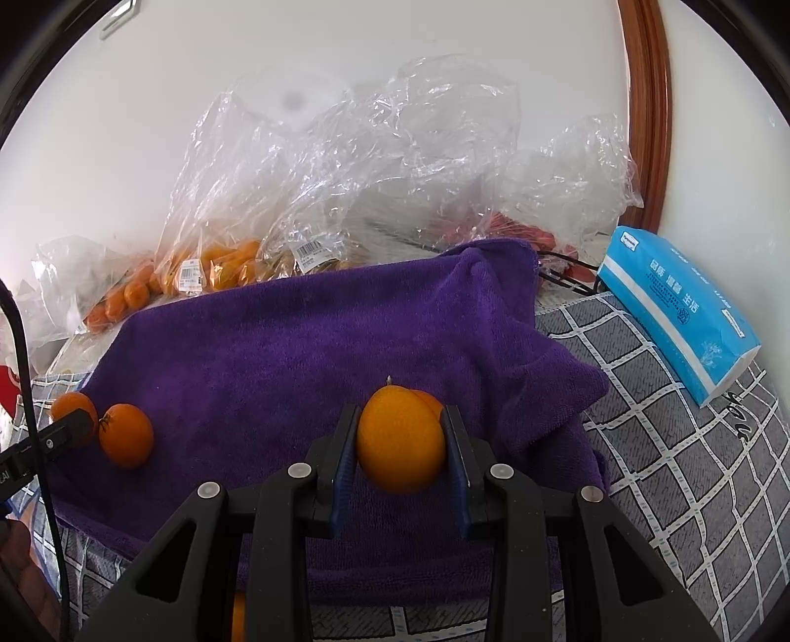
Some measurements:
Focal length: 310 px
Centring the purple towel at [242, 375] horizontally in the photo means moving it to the right.
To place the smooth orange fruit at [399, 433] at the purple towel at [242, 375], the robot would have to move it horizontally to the left in the image.
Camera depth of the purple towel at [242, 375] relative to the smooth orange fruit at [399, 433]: farther.
